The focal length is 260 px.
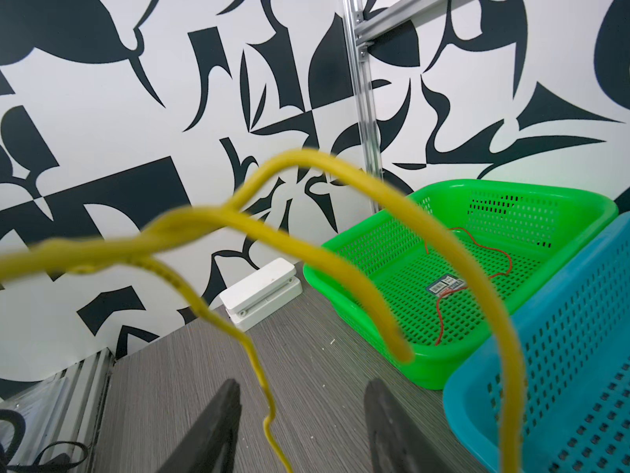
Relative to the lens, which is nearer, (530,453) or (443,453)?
(443,453)

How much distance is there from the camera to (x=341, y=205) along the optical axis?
2.366 feet

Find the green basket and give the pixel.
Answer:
(451,364)

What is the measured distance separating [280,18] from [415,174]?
0.43 meters

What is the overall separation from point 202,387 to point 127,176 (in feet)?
1.20

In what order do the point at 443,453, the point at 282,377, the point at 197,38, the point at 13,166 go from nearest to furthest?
the point at 443,453
the point at 282,377
the point at 13,166
the point at 197,38

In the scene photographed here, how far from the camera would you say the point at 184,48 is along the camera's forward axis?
1.545 ft

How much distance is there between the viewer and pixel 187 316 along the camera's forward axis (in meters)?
0.58

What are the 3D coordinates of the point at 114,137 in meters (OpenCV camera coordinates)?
(-0.346, -0.159, 0.447)

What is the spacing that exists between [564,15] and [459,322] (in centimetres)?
39.5

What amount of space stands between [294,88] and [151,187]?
1.165 ft

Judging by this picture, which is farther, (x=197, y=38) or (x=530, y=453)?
(x=197, y=38)

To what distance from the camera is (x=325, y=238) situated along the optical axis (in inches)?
28.35

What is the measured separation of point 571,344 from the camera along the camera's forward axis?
0.833 feet

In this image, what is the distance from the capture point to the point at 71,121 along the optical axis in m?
0.41

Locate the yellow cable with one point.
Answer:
(196, 216)

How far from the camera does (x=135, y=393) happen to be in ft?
1.30

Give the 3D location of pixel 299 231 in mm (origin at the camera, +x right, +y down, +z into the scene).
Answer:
(-43, -11, 674)

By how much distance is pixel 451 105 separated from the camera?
1.693ft
